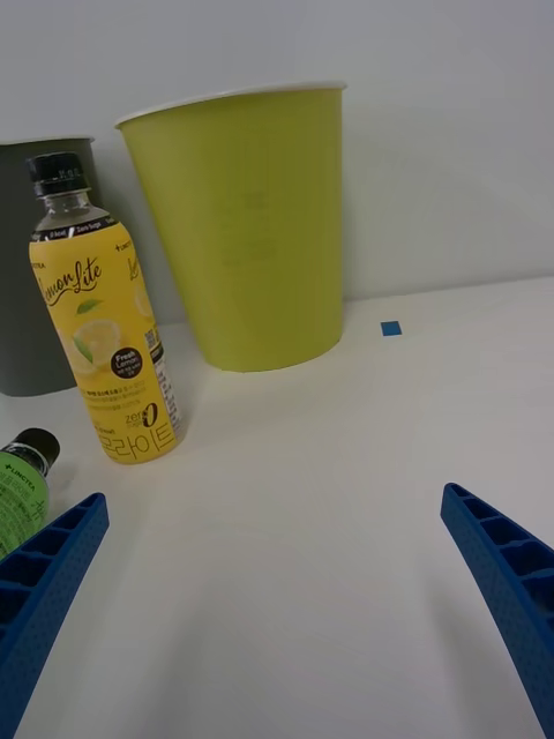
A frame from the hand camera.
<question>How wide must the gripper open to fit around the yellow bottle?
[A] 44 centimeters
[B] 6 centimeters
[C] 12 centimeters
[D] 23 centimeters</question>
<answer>[B]</answer>
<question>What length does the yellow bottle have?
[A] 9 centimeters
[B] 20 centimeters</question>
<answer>[B]</answer>
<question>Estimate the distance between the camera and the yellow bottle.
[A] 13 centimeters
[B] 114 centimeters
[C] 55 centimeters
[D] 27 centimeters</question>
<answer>[D]</answer>
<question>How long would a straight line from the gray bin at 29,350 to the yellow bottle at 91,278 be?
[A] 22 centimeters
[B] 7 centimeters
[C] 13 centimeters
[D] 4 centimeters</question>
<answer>[A]</answer>
